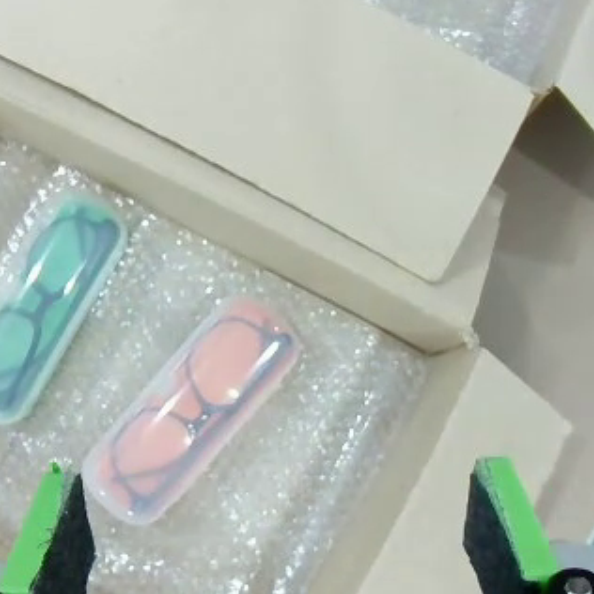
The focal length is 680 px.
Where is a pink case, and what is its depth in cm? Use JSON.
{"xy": [241, 352], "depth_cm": 44.8}
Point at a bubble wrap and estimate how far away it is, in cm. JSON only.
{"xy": [220, 568], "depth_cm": 42.5}
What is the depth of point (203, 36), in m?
0.394
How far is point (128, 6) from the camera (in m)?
0.398
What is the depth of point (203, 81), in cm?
38.4
